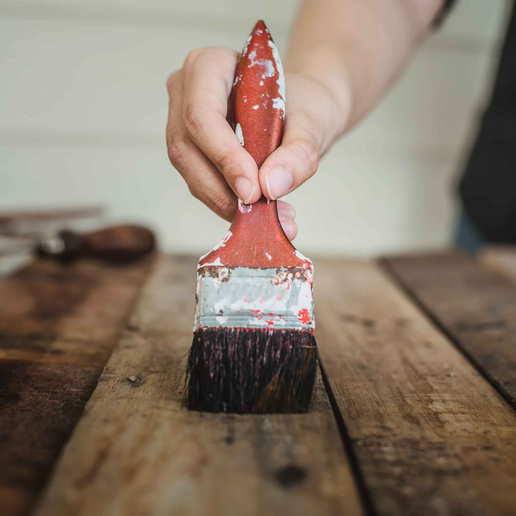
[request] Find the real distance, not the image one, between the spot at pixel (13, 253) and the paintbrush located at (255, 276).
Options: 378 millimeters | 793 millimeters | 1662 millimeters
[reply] 378 millimeters
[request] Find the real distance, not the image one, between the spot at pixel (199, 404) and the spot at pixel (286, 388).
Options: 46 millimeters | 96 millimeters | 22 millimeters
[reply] 46 millimeters
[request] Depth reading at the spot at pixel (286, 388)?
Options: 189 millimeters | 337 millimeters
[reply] 337 millimeters
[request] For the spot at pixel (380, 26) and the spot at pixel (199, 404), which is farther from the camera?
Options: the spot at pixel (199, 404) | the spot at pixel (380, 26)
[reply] the spot at pixel (380, 26)
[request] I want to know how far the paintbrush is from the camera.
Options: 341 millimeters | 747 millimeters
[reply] 341 millimeters
